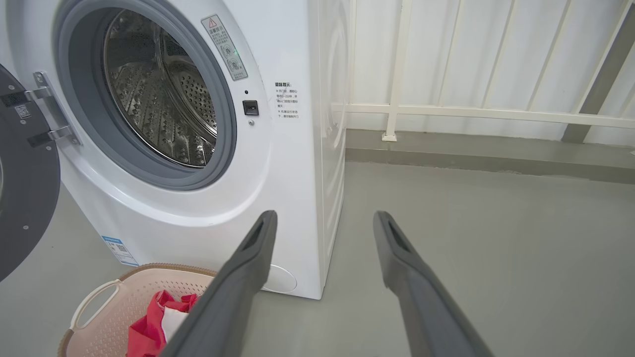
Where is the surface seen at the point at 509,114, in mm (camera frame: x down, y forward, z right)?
(-257, 957, 788)

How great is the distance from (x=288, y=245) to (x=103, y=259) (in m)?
0.623

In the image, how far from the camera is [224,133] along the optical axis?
36.2cm

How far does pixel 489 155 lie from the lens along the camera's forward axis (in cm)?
94.6

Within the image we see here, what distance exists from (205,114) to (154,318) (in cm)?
49.1

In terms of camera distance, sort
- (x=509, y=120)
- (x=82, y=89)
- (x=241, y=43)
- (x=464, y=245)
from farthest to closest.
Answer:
(x=509, y=120) > (x=464, y=245) > (x=82, y=89) > (x=241, y=43)

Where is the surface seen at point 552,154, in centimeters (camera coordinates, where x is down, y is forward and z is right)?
(-9.4, 93.4, 95.2)

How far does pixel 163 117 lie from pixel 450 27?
3.330 feet

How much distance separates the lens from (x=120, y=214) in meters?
0.511

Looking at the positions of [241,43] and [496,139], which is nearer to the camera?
[241,43]

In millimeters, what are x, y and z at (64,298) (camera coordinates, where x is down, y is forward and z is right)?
(301, 577, -621)

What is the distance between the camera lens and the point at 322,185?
404mm

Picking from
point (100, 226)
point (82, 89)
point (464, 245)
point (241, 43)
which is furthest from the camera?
point (464, 245)

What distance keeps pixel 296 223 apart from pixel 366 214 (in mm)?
423

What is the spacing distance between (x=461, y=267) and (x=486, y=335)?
163 mm

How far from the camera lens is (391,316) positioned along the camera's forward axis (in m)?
0.491

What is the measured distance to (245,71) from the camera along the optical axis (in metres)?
0.311

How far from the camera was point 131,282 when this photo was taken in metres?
0.483

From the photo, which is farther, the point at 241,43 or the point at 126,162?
the point at 126,162

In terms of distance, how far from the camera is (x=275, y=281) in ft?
1.655

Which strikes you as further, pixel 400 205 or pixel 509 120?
pixel 509 120

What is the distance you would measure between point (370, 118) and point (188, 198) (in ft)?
2.899

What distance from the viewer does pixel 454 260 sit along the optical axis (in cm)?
60.4
